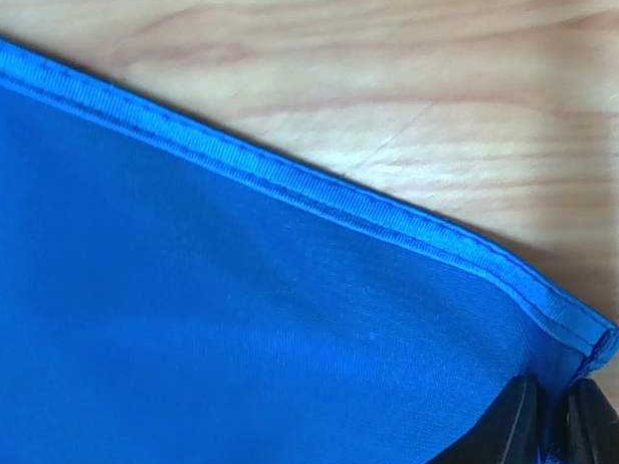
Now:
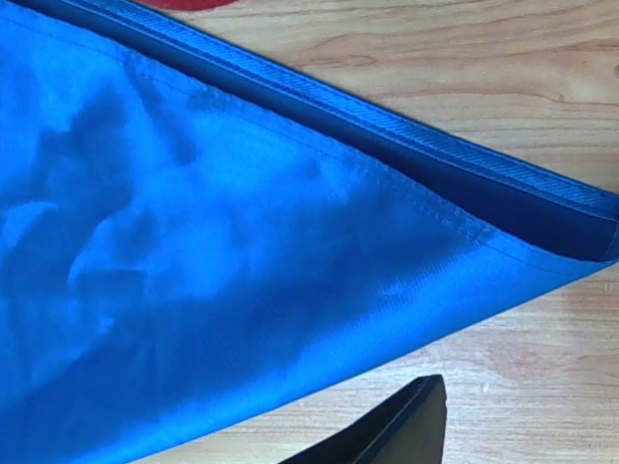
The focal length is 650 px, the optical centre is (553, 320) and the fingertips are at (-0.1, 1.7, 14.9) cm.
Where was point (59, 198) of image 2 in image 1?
out of view
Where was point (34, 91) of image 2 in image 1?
out of view
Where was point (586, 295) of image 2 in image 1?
[617, 396]
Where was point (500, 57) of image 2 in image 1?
[457, 43]
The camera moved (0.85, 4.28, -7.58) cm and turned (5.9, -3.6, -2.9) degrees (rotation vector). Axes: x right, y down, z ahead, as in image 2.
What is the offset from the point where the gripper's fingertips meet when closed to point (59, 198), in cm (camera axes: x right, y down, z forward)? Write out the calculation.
Match in image 1: out of view, so can't triangulate
Depth by eye ≈ 23.2 cm
Right of the camera ≈ -17.9 cm
Down from the camera ≈ -4.4 cm
From the fingertips = (right, down, depth) - fingertips = (-17.9, -4.4, 23.2) - (-0.1, 1.7, 14.9) = (-17.8, -6.1, 8.3) cm
Would closing now pinch that exact spot? no
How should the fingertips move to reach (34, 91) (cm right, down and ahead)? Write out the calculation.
Match in image 1: out of view, so can't triangulate
Depth by eye ≈ 22.2 cm
Right of the camera ≈ -18.0 cm
Down from the camera ≈ -7.9 cm
From the fingertips = (right, down, depth) - fingertips = (-18.0, -7.9, 22.2) - (-0.1, 1.7, 14.9) = (-17.9, -9.6, 7.3) cm
Would closing now pinch that exact spot? no
